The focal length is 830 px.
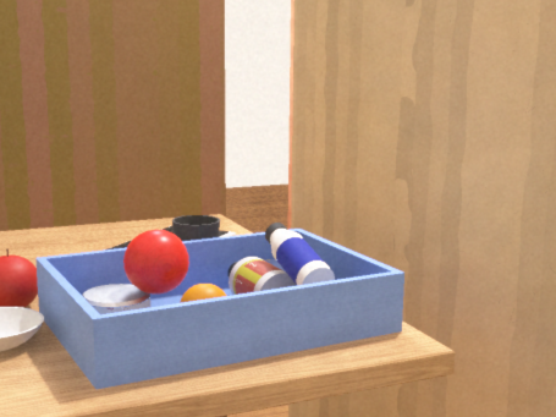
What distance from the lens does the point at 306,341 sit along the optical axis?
95.1 centimetres

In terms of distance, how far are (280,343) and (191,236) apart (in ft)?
0.91

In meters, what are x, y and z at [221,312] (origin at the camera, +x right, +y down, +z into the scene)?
(-0.060, 0.112, 0.892)

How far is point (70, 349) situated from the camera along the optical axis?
928mm

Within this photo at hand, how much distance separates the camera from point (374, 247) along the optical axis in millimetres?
1437

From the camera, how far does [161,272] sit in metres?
1.00

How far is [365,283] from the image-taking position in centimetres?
97.5

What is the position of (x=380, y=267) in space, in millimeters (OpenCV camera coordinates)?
(127, 73, 1026)

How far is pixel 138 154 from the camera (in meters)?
1.58

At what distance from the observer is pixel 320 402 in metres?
1.69

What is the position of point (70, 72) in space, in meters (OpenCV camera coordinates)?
(-0.372, -0.242, 1.507)

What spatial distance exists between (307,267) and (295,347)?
0.10 metres

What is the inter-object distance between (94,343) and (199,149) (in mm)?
839

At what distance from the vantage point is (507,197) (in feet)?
3.60

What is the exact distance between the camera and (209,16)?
1.59 metres
